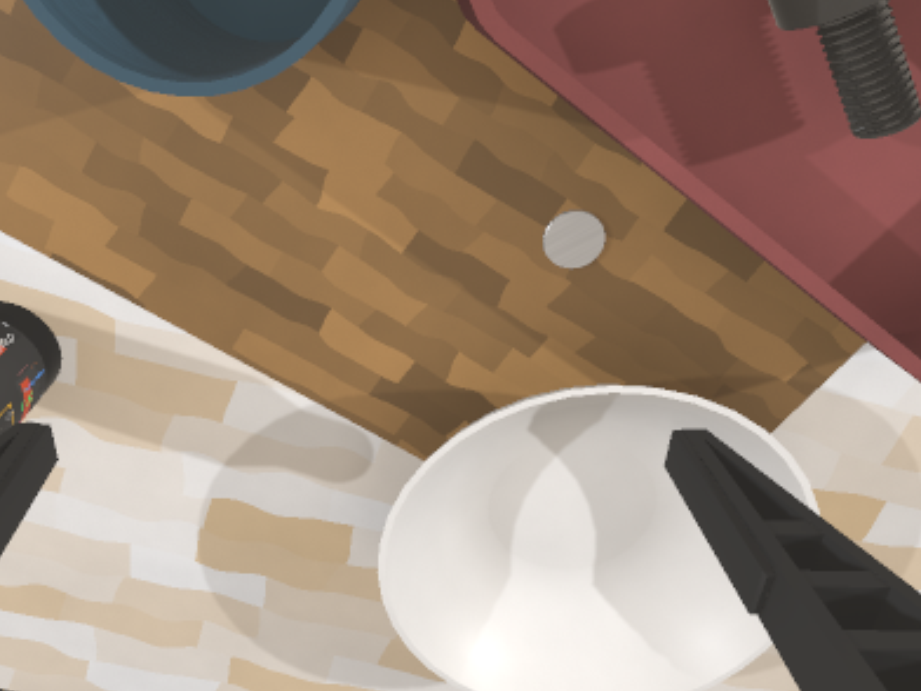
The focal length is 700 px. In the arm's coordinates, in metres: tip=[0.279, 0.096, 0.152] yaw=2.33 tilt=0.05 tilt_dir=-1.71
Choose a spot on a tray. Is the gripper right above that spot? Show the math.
Tray: at (760, 106)
Going straight down, the gripper lands at: (377, 174)
Gap right in the picture ≈ 0.137 m
Gap up in the picture ≈ 0.028 m
Picture right, in the arm's axes = (cos(yaw), sin(yaw)) = (cos(2.33), sin(2.33)) = (-0.688, 0.725)
Picture up, in the arm's axes = (-sin(yaw), cos(yaw)) = (-0.725, -0.688)
Move = gap right * picture right + gap up * picture up = 0.137 * (-0.688, 0.725) + 0.028 * (-0.725, -0.688) = (-0.115, 0.080) m
Target = tip + move = (0.279, 0.096) + (-0.115, 0.080) = (0.164, 0.176) m
Length of the move = sqrt((-0.115)^2 + 0.080^2) = 0.140 m
Lined up (within 0.02 m)? 0.140 >= 0.02, so no
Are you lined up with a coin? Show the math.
Coin: at (574, 238)
Going straight down, the gripper lands at: (377, 174)
Gap right in the picture ≈ 0.078 m
Gap up in the picture ≈ -0.024 m
Picture right, in the arm's axes = (cos(yaw), sin(yaw)) = (cos(2.33), sin(2.33)) = (-0.688, 0.725)
Picture up, in the arm's axes = (-sin(yaw), cos(yaw)) = (-0.725, -0.688)
Move = gap right * picture right + gap up * picture up = 0.078 * (-0.688, 0.725) + (-0.024) * (-0.725, -0.688) = (-0.036, 0.073) m
Target = tip + move = (0.279, 0.096) + (-0.036, 0.073) = (0.243, 0.169) m
Length of the move = sqrt((-0.036)^2 + 0.073^2) = 0.081 m
Lined up (within 0.02 m)? 0.081 >= 0.02, so no
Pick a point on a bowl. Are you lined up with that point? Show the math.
Bowl: at (572, 551)
Going straight down, the gripper lands at: (377, 174)
Gap right in the picture ≈ 0.095 m
Gap up in the picture ≈ -0.179 m
Picture right, in the arm's axes = (cos(yaw), sin(yaw)) = (cos(2.33), sin(2.33)) = (-0.688, 0.725)
Picture up, in the arm's axes = (-sin(yaw), cos(yaw)) = (-0.725, -0.688)
Move = gap right * picture right + gap up * picture up = 0.095 * (-0.688, 0.725) + (-0.179) * (-0.725, -0.688) = (0.064, 0.192) m
Target = tip + move = (0.279, 0.096) + (0.064, 0.192) = (0.343, 0.288) m
Length of the move = sqrt(0.064^2 + 0.192^2) = 0.202 m
Lined up (within 0.02 m)? 0.202 >= 0.02, so no
